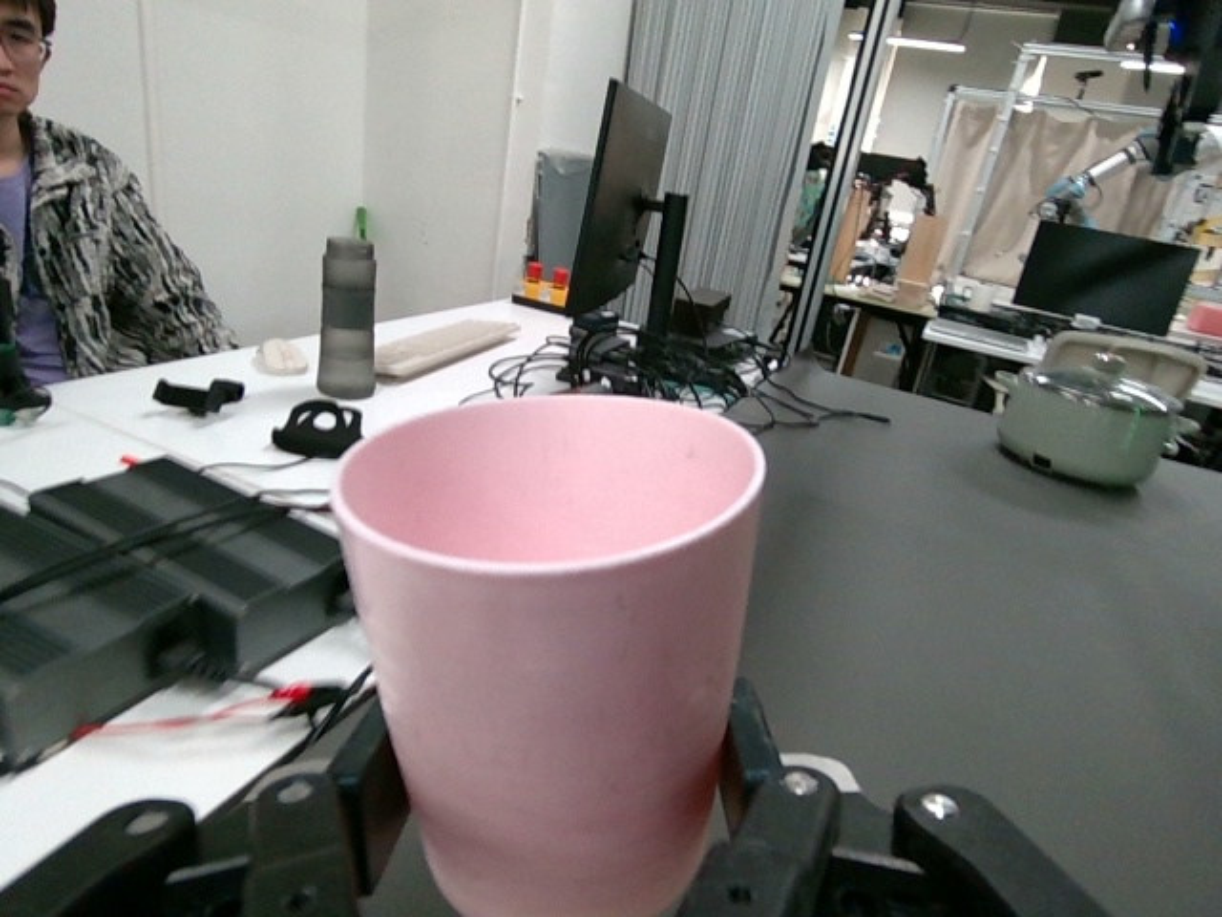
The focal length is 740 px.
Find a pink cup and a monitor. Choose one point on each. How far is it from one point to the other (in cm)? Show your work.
Pink cup: pixel (592, 663), depth ≈ 9.6 cm
Monitor: pixel (1127, 281), depth ≈ 258.8 cm
Gap in the image plane ≈ 192.8 cm
Depth gap = 258.8 − 9.6 = 249.2 cm
Distance = √(gap in the image plane² + depth gap²) = √(192.8² + 249.2²) = 315.1 cm
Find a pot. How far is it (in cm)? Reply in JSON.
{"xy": [1093, 425], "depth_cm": 113.7}
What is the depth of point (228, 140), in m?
2.146
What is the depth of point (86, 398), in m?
0.898
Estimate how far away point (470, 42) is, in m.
2.337
